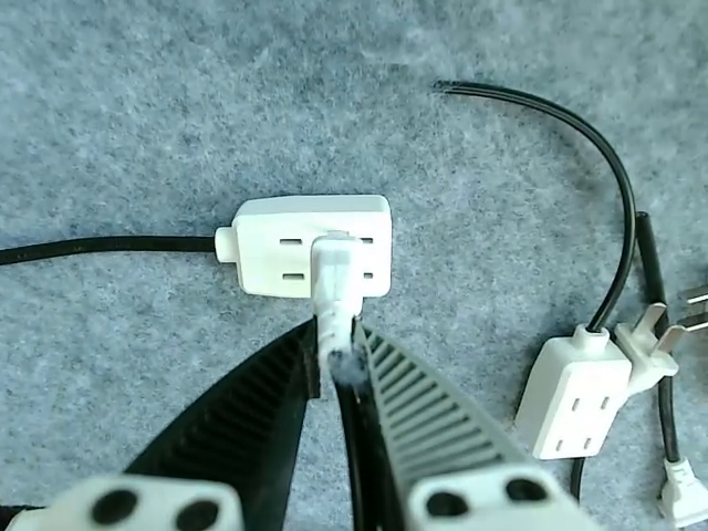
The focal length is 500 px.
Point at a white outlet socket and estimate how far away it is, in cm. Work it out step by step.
Pixel: (267, 247)
Opposite edges: (303, 196), (304, 298)
Apparent size = sqrt((304 - 303)^2 + (298 - 196)^2) = 102 px
Real size ≈ 3.3 cm
Depth = focal length * real size / apparent size = 500 * 3.3 / 102 = 16.2 cm
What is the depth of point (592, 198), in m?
0.173
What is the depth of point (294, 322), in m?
0.188
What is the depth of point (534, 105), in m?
0.153
